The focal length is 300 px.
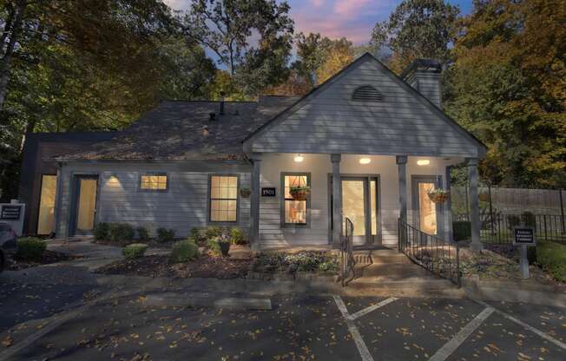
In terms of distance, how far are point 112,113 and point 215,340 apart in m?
24.1

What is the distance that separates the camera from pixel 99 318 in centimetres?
522

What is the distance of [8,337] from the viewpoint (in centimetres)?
447

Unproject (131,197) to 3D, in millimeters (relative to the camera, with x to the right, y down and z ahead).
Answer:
(-6342, 709, 12516)

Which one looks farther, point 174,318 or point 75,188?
point 75,188

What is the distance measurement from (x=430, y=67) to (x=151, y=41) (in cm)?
1336

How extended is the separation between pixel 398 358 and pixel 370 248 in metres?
5.89

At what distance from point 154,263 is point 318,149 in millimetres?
5814

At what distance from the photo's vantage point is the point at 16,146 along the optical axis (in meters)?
19.9

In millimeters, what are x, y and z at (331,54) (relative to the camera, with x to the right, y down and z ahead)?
(5510, -14445, 34188)

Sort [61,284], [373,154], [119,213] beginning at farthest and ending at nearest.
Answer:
[119,213]
[373,154]
[61,284]

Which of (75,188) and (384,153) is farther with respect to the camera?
(75,188)

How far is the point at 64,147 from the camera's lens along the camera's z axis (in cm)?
1394

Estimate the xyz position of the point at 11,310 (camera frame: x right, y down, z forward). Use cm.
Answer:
(-496, 237, 547)

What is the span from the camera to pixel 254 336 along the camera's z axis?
4.64m

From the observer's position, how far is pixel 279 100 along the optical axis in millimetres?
16047

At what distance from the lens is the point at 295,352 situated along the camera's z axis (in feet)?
13.6

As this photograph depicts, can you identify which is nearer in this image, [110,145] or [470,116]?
[110,145]

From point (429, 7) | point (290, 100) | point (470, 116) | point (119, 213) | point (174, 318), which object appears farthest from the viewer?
point (429, 7)

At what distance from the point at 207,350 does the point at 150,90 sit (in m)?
17.0

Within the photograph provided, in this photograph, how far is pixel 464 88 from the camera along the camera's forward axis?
2517 cm

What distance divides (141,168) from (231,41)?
959 inches

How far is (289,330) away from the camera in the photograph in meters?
4.87
